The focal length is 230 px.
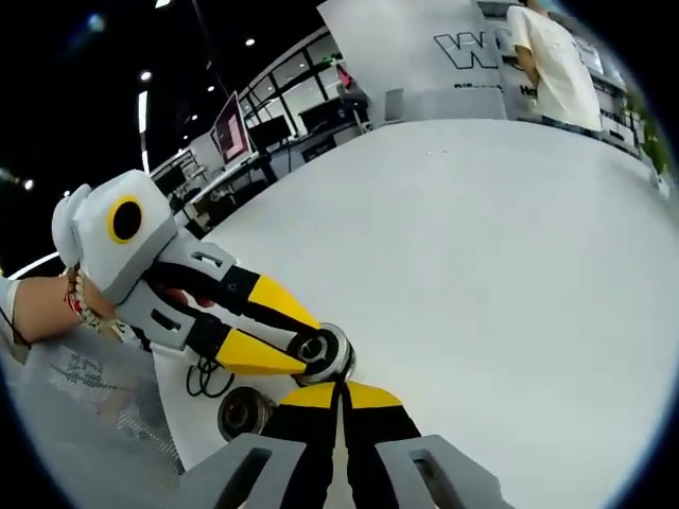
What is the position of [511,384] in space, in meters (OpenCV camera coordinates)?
(0.091, 0.060, 0.083)

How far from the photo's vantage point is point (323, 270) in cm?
21.5

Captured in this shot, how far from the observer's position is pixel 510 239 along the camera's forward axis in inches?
6.13

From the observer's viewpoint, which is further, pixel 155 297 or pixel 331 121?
pixel 331 121

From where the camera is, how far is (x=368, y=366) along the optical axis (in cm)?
12.8

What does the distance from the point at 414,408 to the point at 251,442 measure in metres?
0.09

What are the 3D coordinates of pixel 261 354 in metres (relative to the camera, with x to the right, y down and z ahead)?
(-0.042, 0.043, 0.107)

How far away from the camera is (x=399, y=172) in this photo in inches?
13.67

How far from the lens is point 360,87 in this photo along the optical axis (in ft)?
5.83

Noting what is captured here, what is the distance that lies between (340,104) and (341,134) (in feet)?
2.98

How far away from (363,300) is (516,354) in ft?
0.38

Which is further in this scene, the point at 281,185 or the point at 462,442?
the point at 281,185

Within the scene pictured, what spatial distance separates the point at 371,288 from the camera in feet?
0.57

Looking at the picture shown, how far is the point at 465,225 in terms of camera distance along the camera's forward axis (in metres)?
0.19

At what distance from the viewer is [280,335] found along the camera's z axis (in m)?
0.17

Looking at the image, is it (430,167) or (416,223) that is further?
(430,167)

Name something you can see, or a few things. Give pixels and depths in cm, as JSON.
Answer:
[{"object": "wheel", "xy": [320, 353], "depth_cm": 12.2}]

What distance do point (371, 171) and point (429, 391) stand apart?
0.39 meters
